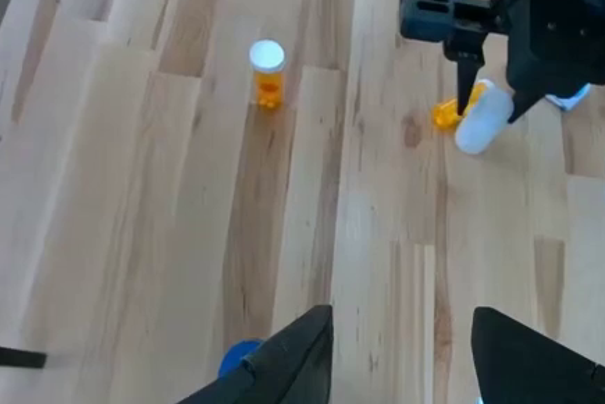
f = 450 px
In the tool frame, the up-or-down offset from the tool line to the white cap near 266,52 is 0.08 m up.
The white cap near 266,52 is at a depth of 0.35 m.
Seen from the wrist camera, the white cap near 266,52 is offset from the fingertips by 0.09 m left.
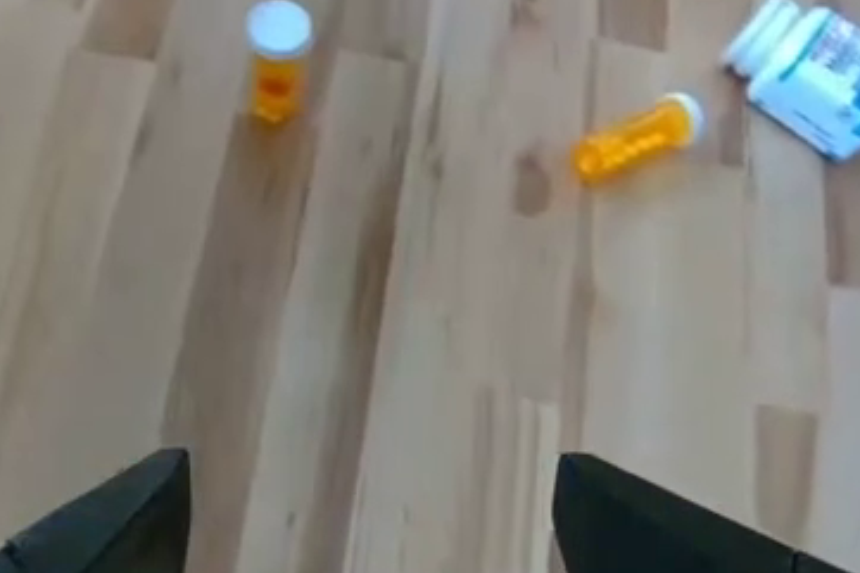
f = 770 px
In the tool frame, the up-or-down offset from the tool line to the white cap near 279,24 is 0.08 m up.
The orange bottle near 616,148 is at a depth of 0.38 m.
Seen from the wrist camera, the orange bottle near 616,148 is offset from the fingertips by 0.14 m right.
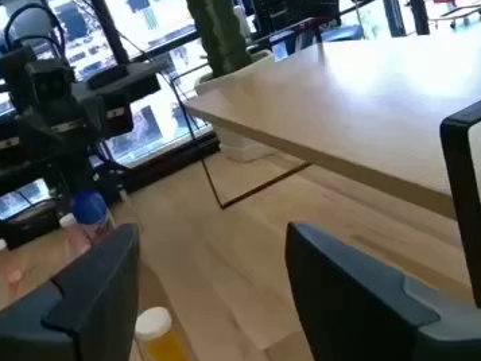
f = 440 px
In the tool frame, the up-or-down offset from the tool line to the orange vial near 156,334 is 0.16 m down.
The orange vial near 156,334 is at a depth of 0.30 m.
